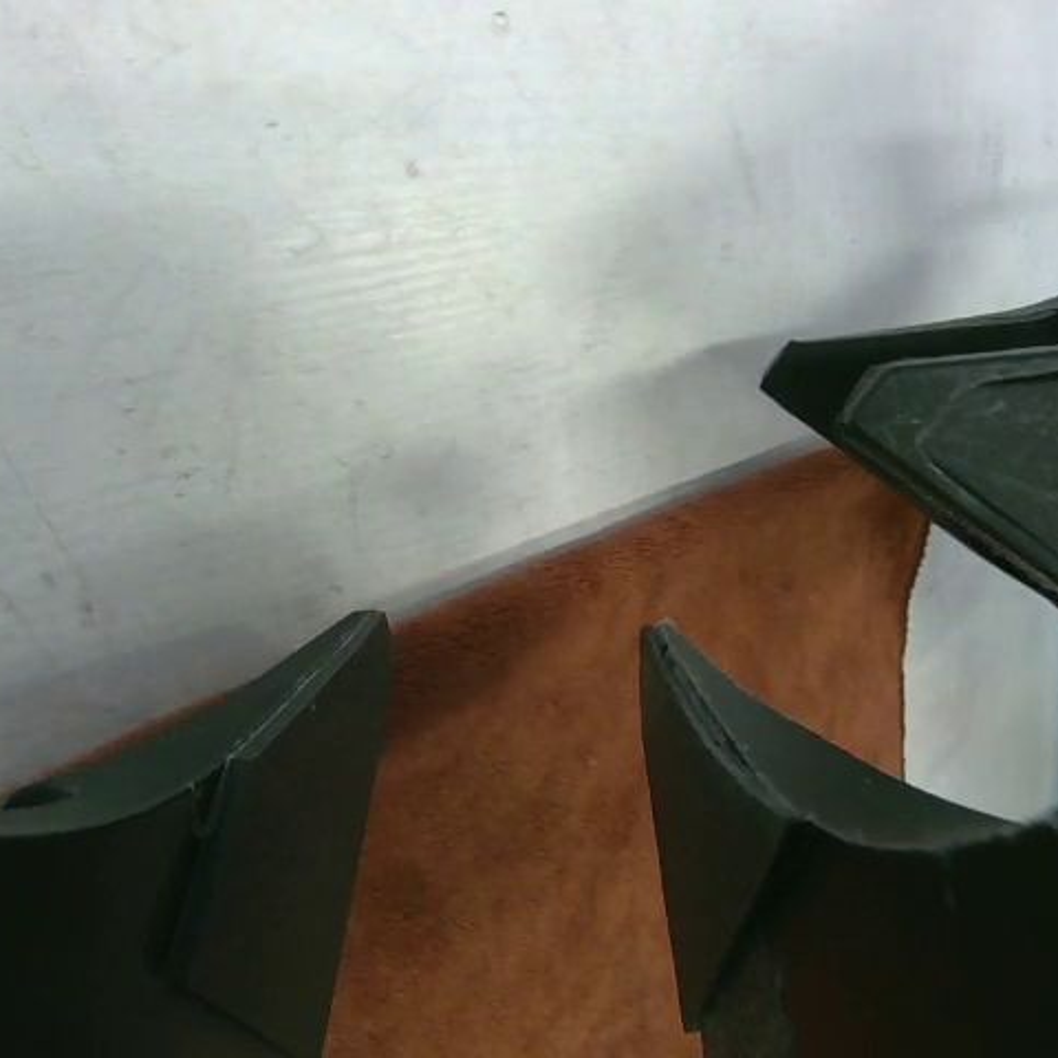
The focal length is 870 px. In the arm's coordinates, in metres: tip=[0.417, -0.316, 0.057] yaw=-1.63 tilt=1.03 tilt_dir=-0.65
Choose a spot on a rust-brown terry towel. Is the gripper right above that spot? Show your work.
Rust-brown terry towel: pixel (508, 931)
Spot straight below the gripper: (399, 611)
Gap right in the picture ≈ 0.023 m
Gap up in the picture ≈ -0.075 m
Picture right, in the arm's axes = (cos(yaw), sin(yaw)) = (cos(-1.63), sin(-1.63)) = (-0.059, -0.998)
Picture up, in the arm's axes = (-sin(yaw), cos(yaw)) = (0.998, -0.059)
Move = gap right * picture right + gap up * picture up = 0.023 * (-0.059, -0.998) + (-0.075) * (0.998, -0.059) = (-0.076, -0.019) m
Target = tip + move = (0.417, -0.316) + (-0.076, -0.019) = (0.341, -0.335) m
Distance to move = sqrt((-0.076)^2 + (-0.019)^2) = 0.078 m
Lined up (within 0.02 m)? 0.078 >= 0.02, so no
